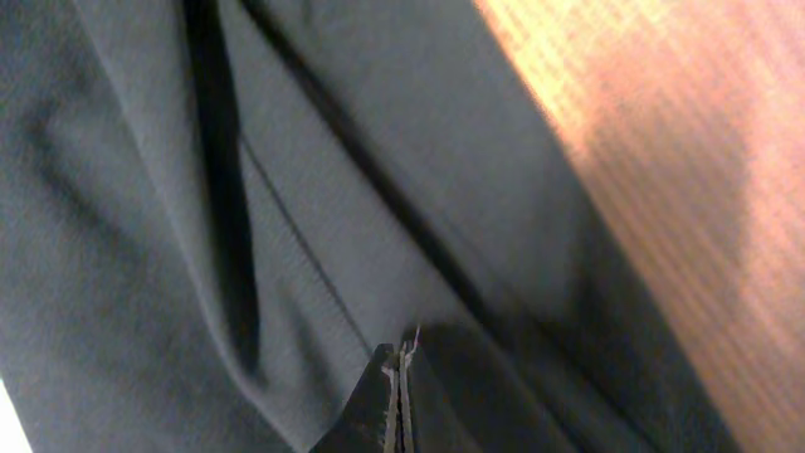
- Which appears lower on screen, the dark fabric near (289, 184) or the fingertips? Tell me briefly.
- The fingertips are lower in the picture.
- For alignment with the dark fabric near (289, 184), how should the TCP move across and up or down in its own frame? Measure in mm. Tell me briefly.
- Move 32 mm to the left and 32 mm up.
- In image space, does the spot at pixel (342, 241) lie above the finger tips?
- Yes.
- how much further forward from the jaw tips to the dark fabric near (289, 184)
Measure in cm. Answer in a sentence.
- Along the tool axis, the dark fabric near (289, 184) sits beyond the tool tip by 4.2 cm.
